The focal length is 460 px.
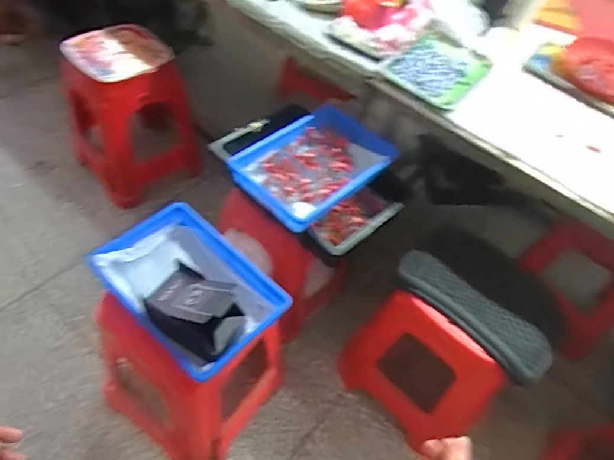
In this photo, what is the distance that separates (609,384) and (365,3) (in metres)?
1.457

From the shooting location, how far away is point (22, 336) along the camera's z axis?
1.318m

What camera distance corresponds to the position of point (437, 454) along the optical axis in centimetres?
45.0

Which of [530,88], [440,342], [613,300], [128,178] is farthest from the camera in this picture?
[128,178]

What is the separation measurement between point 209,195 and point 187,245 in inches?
25.78

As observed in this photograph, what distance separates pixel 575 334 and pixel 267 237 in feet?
3.216

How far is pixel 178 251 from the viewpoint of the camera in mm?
1046

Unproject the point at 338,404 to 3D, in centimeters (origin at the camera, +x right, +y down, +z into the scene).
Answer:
(8.8, 49.6, 131.3)

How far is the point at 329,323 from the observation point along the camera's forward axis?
1.427 metres

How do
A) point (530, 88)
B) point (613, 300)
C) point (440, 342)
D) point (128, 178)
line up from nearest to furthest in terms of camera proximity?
1. point (440, 342)
2. point (530, 88)
3. point (613, 300)
4. point (128, 178)

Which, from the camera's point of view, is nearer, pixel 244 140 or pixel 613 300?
pixel 244 140

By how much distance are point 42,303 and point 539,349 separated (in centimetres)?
133.6

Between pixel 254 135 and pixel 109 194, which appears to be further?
pixel 109 194

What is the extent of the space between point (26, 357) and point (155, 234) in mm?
627

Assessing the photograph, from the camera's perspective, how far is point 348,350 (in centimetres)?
131.5

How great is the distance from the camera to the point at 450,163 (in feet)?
5.166

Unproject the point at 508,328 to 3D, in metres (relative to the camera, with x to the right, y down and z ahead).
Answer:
(0.428, 0.209, 0.985)

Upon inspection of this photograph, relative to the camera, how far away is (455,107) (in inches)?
42.35

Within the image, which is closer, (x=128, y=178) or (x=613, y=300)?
(x=613, y=300)

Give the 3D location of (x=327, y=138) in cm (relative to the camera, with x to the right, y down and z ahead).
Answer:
(5.6, -24.3, 123.4)

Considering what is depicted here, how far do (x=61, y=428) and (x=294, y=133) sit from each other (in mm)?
971

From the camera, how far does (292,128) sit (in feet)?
3.796

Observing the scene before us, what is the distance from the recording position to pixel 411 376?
1.251m
